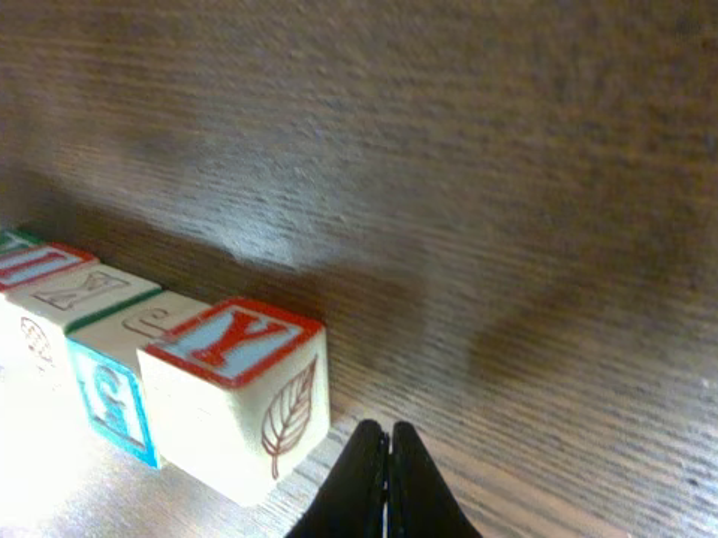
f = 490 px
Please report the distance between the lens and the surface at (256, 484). That's 10.3 cm.
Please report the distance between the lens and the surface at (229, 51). That's 10.2 cm.
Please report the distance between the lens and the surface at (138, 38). That's 11.6 cm.
